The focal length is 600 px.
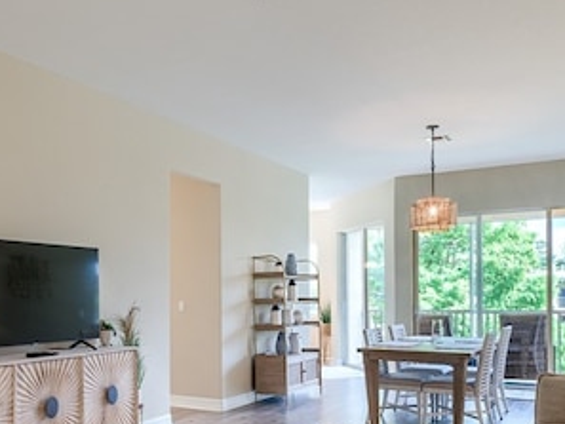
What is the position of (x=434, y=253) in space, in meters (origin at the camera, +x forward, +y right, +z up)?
(8.45, 2.10, -0.62)

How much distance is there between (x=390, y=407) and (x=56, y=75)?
4.08 meters

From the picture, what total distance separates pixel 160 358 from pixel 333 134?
9.42 feet

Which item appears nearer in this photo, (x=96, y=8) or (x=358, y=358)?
(x=96, y=8)

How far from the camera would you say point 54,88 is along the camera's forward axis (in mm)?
4594

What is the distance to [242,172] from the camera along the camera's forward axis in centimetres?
686

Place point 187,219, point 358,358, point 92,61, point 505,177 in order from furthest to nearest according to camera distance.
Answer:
1. point 358,358
2. point 505,177
3. point 187,219
4. point 92,61

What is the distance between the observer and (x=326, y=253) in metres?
10.9

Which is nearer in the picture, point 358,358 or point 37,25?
point 37,25

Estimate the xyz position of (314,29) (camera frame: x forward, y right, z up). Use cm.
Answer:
(392, 19, 110)

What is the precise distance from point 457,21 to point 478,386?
9.81 feet

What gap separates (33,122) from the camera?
4.39 meters

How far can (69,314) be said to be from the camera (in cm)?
425

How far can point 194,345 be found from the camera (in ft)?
20.9

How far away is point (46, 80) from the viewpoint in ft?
14.9

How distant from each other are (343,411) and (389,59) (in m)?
3.66

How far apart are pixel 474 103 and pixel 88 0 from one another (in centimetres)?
336

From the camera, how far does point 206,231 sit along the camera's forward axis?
6490 mm

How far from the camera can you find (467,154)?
7.44 meters

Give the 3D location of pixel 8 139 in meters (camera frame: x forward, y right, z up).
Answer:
(4.18, -1.91, 0.49)

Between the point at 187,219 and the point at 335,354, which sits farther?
the point at 335,354

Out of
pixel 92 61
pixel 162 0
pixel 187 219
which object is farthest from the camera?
pixel 187 219

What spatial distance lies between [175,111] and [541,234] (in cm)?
504
